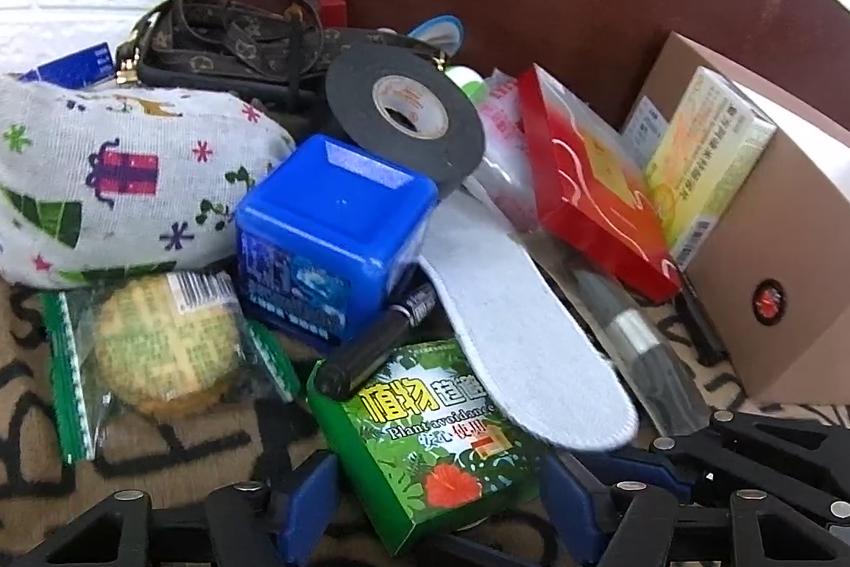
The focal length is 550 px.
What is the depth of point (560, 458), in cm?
12.9
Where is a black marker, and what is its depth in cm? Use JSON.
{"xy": [377, 342], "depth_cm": 15.9}
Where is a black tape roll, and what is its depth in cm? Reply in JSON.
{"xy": [406, 114], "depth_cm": 21.6}
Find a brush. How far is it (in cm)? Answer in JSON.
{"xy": [634, 339], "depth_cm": 23.4}
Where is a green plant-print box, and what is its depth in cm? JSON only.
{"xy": [432, 445], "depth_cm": 14.8}
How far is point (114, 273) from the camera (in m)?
0.161
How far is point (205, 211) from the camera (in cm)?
16.6
